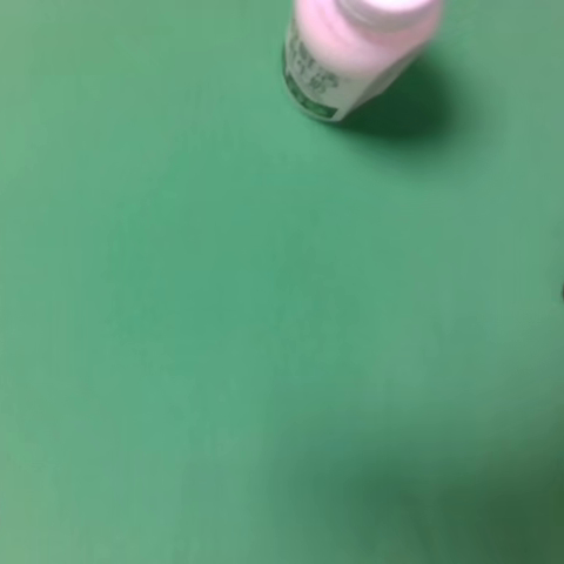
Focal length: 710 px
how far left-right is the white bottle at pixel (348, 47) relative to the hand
Right 3.1 cm.
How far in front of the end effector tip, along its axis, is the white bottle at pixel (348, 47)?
17.6 cm.
